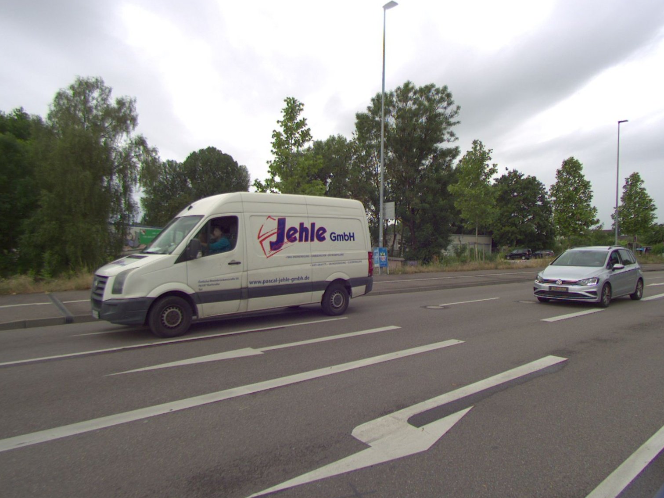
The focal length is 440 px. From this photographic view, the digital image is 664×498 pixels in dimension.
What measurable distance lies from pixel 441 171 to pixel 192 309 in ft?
121

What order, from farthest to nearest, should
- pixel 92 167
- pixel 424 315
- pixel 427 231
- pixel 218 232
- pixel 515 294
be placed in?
pixel 427 231, pixel 92 167, pixel 515 294, pixel 424 315, pixel 218 232

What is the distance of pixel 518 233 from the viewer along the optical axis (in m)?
73.7

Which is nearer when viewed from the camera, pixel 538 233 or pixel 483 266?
pixel 483 266

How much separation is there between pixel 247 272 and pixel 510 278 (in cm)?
1473

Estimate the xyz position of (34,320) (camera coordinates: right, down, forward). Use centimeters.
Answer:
(-570, 133, 857)

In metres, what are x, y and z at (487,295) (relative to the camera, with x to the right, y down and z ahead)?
(4.91, 1.41, 13.55)

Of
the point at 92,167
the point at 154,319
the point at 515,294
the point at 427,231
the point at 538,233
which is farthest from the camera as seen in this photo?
the point at 538,233

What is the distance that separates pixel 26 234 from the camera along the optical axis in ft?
110

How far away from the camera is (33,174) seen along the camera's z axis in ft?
124

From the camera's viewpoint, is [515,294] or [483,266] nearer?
[515,294]

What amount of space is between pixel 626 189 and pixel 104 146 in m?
46.8

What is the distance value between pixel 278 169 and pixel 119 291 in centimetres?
1197

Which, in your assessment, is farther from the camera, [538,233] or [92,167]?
[538,233]

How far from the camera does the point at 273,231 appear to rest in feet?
28.9

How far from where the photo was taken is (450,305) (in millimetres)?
11260

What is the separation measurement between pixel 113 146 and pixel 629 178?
47.7 metres

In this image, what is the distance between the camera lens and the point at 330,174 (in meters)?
47.9

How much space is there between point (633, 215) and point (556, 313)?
40305 millimetres

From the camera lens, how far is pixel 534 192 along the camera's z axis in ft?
249

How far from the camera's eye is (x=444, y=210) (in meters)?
39.2

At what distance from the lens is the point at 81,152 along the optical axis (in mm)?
33691

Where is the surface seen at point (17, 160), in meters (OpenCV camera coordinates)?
(-24.85, -6.71, 35.32)
